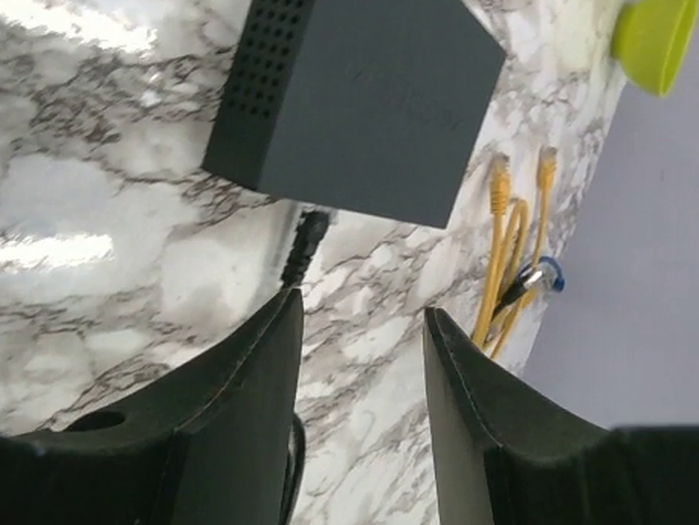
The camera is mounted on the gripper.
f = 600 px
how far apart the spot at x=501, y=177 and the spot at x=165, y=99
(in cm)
That's roughly 28.6 centimetres.
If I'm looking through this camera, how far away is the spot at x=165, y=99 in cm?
17.8 centimetres.
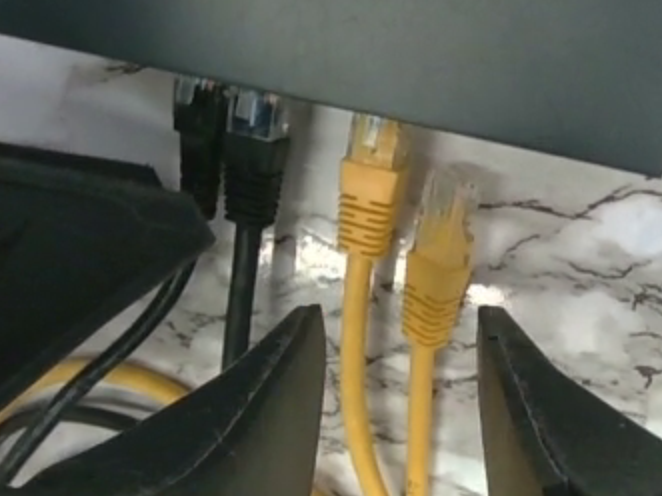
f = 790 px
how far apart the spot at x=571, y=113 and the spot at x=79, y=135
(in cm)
That's roughly 13.1 centimetres.
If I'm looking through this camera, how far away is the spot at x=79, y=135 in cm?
21.4 centimetres.
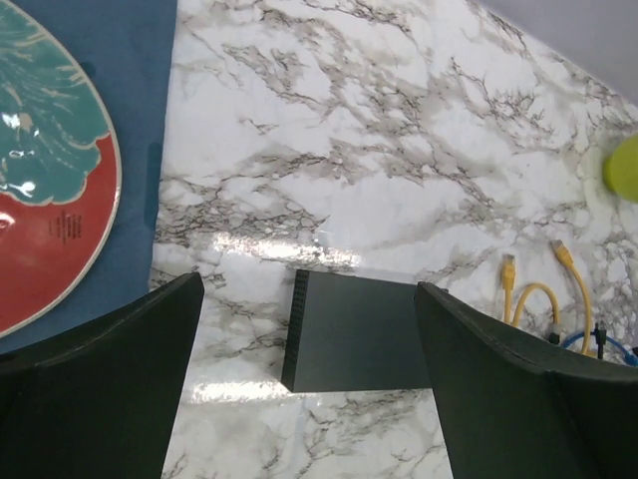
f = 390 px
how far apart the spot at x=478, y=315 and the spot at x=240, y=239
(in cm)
That's roughly 24.0 centimetres.
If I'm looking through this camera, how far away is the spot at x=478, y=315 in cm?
10.2 centimetres.
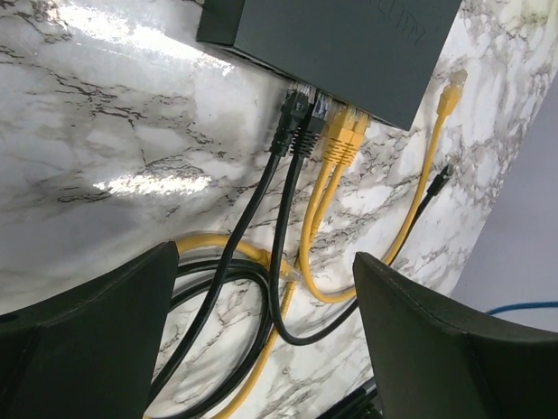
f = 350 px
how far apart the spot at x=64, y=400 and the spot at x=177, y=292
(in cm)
That's roughly 11.7 centimetres.
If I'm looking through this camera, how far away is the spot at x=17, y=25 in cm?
10.4 centimetres.
